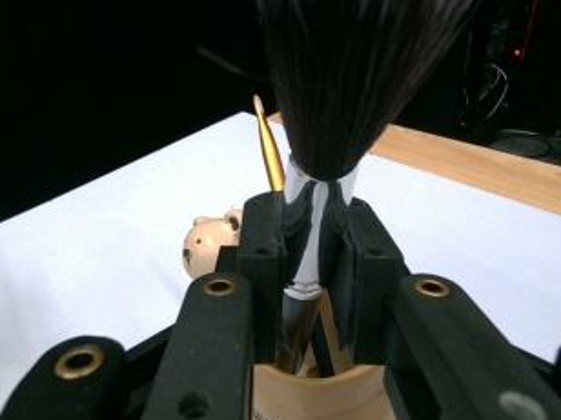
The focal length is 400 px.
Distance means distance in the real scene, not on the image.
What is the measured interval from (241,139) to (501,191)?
261 mm

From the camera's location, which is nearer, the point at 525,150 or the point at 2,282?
the point at 2,282

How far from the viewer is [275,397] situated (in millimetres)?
109

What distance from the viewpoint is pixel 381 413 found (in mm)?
119

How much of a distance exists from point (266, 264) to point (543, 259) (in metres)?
0.230

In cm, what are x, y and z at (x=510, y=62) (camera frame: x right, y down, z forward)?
(92.5, -59.3, 161.2)

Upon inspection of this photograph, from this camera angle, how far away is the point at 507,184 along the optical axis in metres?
0.339

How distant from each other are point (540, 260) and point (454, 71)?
129.5cm

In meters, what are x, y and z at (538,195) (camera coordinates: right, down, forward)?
(0.206, -0.012, 0.322)

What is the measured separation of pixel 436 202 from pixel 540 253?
3.02 inches

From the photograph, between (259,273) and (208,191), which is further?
(208,191)

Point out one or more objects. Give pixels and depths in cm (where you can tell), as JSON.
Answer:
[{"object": "brush", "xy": [357, 68]}, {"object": "cup", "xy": [337, 404], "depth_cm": 12.0}]

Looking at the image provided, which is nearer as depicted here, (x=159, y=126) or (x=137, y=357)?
(x=137, y=357)

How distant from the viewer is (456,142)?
0.406 meters

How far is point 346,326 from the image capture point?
0.084 meters

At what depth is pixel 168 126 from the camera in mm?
1008

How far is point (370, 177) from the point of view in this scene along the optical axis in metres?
0.341

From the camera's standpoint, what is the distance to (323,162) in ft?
0.248
